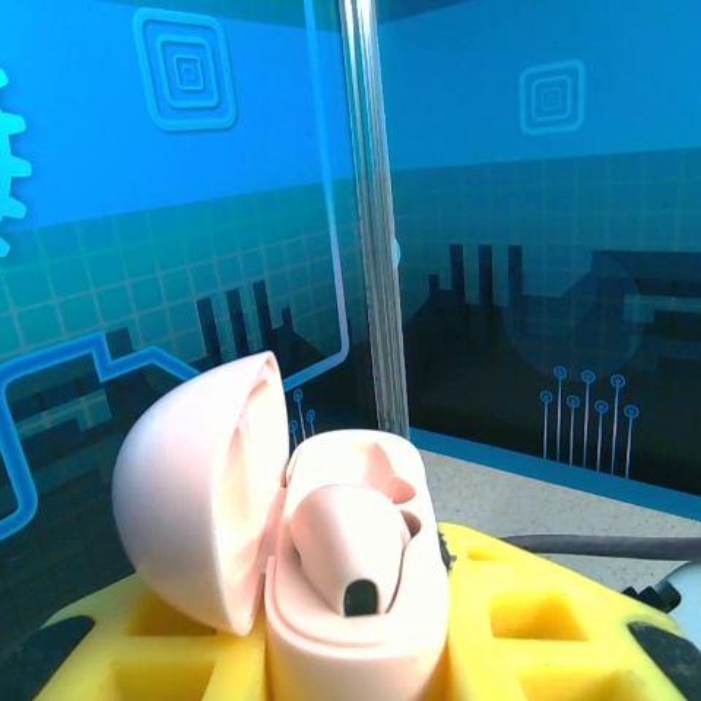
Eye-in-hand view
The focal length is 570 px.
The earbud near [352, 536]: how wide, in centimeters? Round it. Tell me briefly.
The earbud near [352, 536] measures 1 centimeter across.
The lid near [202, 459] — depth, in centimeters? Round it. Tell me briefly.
Measured from the camera, the lid near [202, 459] is 6 centimeters away.
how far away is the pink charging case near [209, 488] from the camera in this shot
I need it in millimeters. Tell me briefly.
The pink charging case near [209, 488] sits 56 millimeters from the camera.
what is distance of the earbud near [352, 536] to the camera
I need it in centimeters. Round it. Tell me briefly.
From the lens, the earbud near [352, 536] is about 6 centimeters away.
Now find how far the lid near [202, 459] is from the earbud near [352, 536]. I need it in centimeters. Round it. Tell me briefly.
Between the earbud near [352, 536] and the lid near [202, 459], the distance is 2 centimeters.
